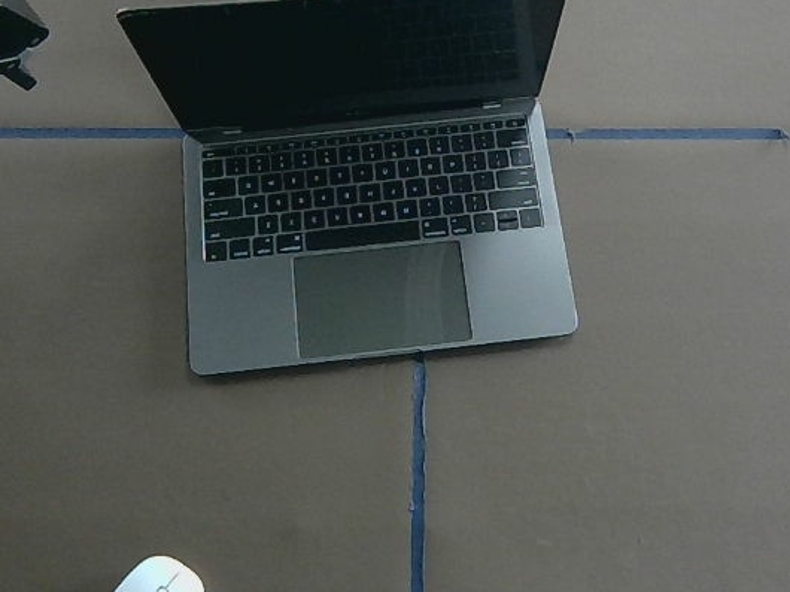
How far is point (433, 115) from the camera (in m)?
0.892
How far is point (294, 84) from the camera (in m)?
0.897
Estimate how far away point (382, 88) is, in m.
0.897
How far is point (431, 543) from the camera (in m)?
0.777
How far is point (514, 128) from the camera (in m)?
0.891
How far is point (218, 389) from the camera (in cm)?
82.0
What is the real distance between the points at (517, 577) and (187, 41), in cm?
52.6
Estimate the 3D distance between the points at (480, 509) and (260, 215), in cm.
29.6
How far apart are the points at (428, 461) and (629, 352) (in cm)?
18.2
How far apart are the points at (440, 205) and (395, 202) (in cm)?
3.7
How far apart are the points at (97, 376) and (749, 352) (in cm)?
51.6
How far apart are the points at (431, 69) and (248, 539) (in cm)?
41.5
